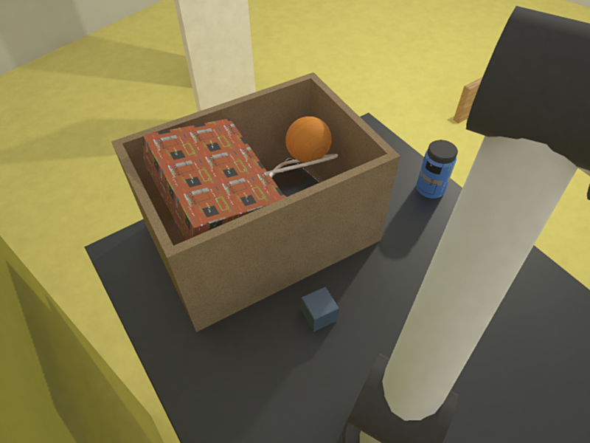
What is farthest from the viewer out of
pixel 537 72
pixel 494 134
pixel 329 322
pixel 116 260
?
pixel 116 260

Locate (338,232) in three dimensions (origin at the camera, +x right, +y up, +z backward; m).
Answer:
(0.073, -0.019, -0.786)

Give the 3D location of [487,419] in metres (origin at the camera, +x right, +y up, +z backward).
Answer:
(0.285, -0.292, -0.684)

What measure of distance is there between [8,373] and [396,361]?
15.72 inches

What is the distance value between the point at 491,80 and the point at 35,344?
648mm

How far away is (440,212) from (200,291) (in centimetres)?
51.1

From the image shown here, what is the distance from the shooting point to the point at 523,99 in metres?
0.287

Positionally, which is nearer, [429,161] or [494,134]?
[494,134]

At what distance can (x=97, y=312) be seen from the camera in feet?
5.968

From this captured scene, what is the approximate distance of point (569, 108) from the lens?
0.908 feet

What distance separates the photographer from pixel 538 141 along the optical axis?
302 mm

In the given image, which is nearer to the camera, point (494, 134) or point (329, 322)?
point (494, 134)

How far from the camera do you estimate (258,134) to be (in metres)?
0.879

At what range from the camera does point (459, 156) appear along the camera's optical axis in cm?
235.3

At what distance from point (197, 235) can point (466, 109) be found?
2.183 meters

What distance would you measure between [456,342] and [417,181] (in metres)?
0.599

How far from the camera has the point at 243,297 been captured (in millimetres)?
774

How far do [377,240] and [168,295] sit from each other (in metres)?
0.397

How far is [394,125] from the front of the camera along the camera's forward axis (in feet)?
8.225

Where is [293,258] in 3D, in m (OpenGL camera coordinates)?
(-0.002, -0.062, -0.771)

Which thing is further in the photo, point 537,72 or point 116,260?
point 116,260

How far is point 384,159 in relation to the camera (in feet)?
2.340

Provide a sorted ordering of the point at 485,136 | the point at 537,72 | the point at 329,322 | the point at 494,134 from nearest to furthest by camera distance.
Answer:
the point at 537,72 → the point at 494,134 → the point at 485,136 → the point at 329,322
